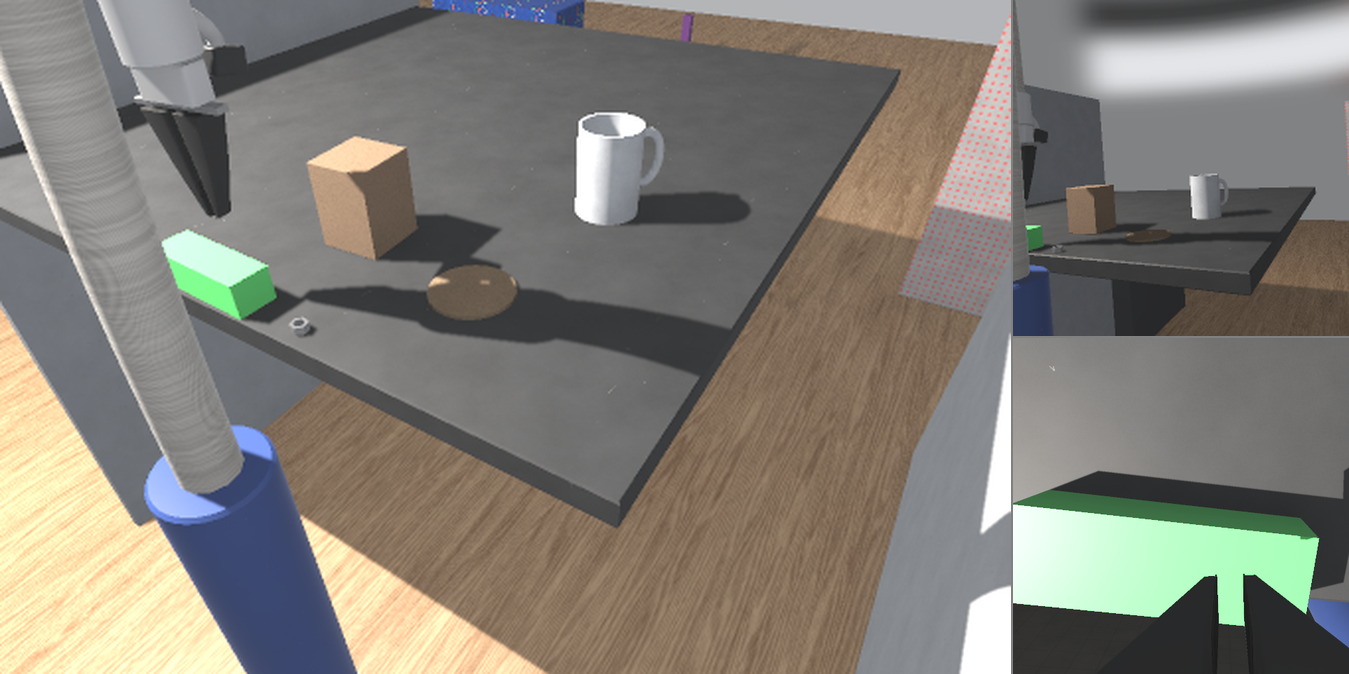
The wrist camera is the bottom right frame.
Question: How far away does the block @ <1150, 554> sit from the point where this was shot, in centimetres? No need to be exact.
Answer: It's roughly 17 cm from the lens.

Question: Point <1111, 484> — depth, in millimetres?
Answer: Maybe 205 mm.

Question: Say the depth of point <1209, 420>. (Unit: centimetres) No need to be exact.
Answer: 19 cm, roughly.

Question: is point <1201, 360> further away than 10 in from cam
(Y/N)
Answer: N

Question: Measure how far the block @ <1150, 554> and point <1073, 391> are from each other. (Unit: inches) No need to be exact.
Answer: Around 4 in.

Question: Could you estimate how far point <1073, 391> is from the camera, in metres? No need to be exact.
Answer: It's roughly 0.20 m from the lens.

